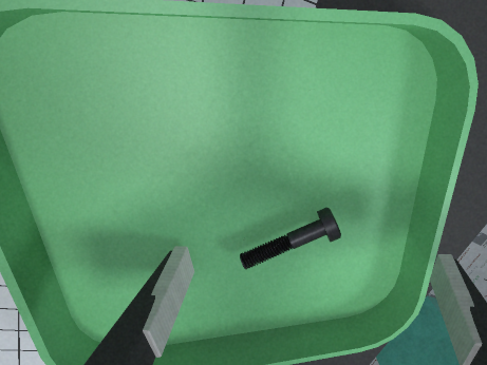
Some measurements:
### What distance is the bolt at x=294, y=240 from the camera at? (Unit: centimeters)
13.9 centimeters

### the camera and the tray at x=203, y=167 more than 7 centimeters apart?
yes

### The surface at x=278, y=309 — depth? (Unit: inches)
6.7 inches

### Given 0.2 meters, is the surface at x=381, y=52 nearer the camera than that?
yes

